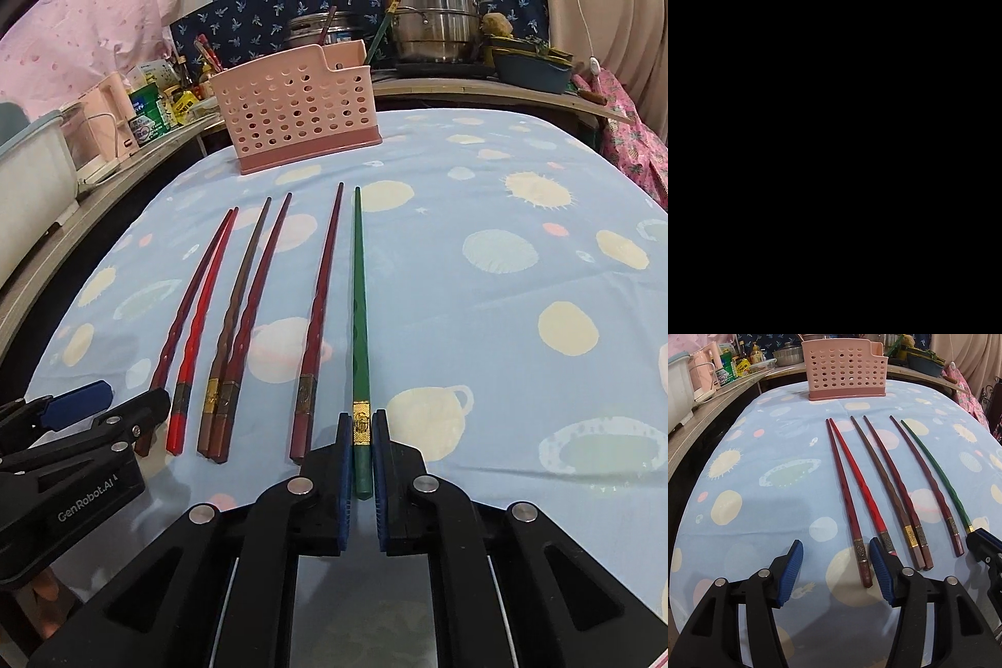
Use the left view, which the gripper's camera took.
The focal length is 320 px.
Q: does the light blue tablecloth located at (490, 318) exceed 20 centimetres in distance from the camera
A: No.
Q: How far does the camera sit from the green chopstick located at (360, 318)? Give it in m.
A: About 0.160 metres.
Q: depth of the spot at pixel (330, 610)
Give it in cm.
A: Somewhere near 8.1 centimetres.
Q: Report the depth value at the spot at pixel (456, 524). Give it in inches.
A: Roughly 2.3 inches.
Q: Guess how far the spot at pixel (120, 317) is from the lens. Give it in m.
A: I'd estimate 0.226 metres.
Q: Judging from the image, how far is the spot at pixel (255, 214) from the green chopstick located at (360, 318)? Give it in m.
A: Around 0.173 metres.
